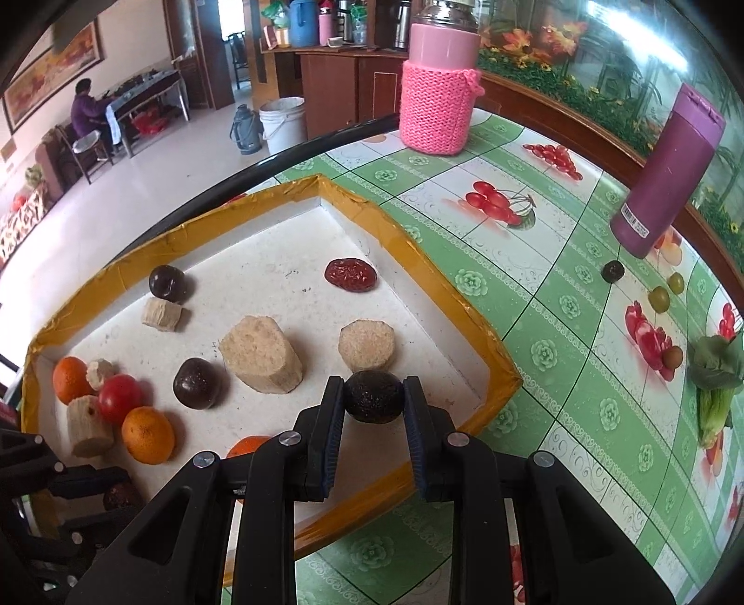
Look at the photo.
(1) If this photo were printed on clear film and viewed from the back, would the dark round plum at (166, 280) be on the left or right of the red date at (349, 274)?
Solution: right
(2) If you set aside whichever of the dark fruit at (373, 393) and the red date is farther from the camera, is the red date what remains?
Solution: no
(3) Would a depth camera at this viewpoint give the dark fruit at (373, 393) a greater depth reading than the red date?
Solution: no
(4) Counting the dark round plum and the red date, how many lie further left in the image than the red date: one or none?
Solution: one
